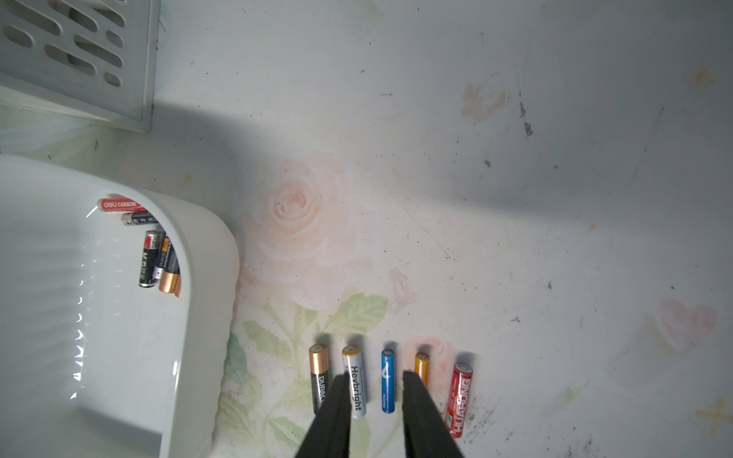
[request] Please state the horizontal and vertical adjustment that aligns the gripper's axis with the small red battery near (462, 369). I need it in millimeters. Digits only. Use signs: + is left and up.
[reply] -67, -76
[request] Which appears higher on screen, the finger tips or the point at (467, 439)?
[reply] the finger tips
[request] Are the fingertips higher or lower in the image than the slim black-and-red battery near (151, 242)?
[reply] lower
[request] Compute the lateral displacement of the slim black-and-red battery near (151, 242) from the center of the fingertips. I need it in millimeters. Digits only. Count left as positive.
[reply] 173
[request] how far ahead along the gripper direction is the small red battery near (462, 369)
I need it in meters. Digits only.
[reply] 0.064
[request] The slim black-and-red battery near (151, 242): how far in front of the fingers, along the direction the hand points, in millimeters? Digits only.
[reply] 115
